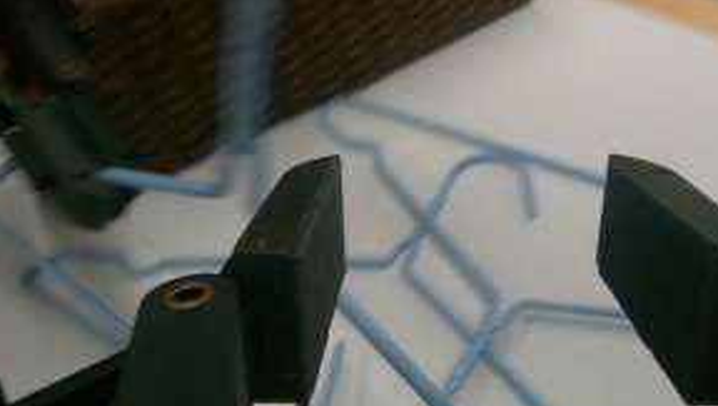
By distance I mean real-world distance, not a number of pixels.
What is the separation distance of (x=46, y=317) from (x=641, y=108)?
37.1 centimetres

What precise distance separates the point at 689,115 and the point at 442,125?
156 mm

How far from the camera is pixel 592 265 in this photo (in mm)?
260

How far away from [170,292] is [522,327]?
20.5 cm

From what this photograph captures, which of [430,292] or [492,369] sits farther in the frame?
[430,292]

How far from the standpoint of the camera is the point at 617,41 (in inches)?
15.19

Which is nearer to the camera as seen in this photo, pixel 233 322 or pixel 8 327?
pixel 233 322

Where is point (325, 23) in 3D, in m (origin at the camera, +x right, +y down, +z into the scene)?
(-0.022, -0.122, 0.368)

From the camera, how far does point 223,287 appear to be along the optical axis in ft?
0.239

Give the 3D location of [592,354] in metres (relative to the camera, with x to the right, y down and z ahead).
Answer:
(0.102, 0.067, 0.230)

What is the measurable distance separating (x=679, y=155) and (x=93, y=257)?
1.147 ft

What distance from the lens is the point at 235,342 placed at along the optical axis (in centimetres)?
6.4

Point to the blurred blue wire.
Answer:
(258, 13)

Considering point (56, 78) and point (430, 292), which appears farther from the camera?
point (430, 292)

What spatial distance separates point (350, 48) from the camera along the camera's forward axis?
387 millimetres

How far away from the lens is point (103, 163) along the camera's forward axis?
20.6 cm

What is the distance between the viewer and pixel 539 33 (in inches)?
16.20

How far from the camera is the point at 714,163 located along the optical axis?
28.5cm
